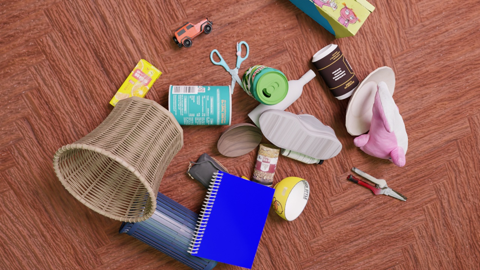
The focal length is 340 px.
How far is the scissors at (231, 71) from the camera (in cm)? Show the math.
Opposite edges: (242, 41), (243, 88)
Real size across the line of sight ≈ 12.1 cm
Size in pixels = √((243 - 242)² + (88 - 41)²) = 47 px
Depth = focal length × real size / size in pixels = 340 × 12.1 / 47 = 87.5 cm
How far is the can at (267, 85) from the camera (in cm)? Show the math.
Opposite edges: (242, 84), (288, 84)
Real size across the line of sight ≈ 11.0 cm
Size in pixels = 288 - 242 = 46 px
Depth = focal length × real size / size in pixels = 340 × 11.0 / 46 = 81.3 cm
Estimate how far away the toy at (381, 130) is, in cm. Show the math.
Opposite edges: (385, 82), (358, 147)
Real size across the line of sight ≈ 17.8 cm
Size in pixels = √((385 - 358)² + (147 - 82)²) = 70 px
Depth = focal length × real size / size in pixels = 340 × 17.8 / 70 = 86.5 cm
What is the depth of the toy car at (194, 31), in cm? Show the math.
Opposite edges: (177, 45), (211, 21)
Real size across the line of sight ≈ 10.0 cm
Size in pixels = √((211 - 177)² + (45 - 21)²) = 42 px
Depth = focal length × real size / size in pixels = 340 × 10.0 / 42 = 81.0 cm
